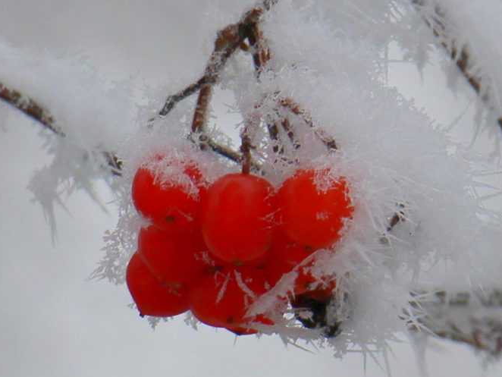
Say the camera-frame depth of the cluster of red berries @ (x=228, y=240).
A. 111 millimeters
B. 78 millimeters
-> B
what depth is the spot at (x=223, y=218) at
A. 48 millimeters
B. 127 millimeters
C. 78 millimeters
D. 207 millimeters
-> C
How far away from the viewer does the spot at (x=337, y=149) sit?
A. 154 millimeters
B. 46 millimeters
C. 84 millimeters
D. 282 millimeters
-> C
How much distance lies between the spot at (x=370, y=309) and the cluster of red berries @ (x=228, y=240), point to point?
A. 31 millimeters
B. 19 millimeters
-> B
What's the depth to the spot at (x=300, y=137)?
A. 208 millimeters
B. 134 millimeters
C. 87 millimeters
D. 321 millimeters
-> C
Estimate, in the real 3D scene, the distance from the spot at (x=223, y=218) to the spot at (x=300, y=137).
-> 14 millimeters.
